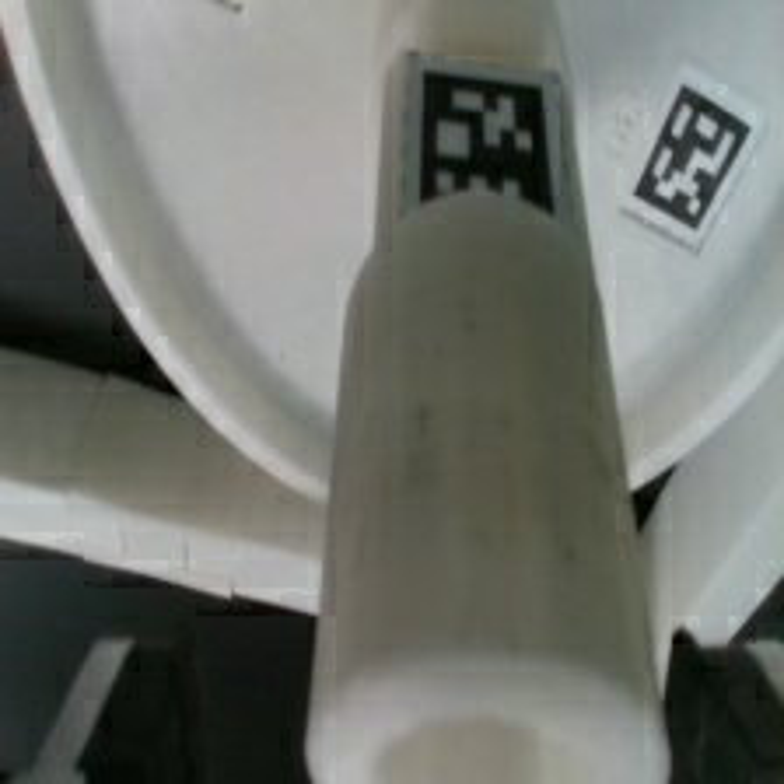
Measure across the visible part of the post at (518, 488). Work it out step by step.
Physical size ≈ 3.6 cm
Endpoints: (334, 488), (624, 488)
Size in pixels = 624 − 334 = 290 px
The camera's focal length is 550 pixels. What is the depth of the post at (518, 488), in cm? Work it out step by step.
Depth = focal length × physical size ÷ size in pixels = 550 × 3.6 ÷ 290 = 6.8 cm
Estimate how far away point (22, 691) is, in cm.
30.7
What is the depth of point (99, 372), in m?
0.196
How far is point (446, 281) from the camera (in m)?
0.073
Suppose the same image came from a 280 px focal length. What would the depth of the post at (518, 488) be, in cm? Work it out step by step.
Depth = focal length × physical size ÷ size in pixels = 280 × 3.6 ÷ 290 = 3.5 cm
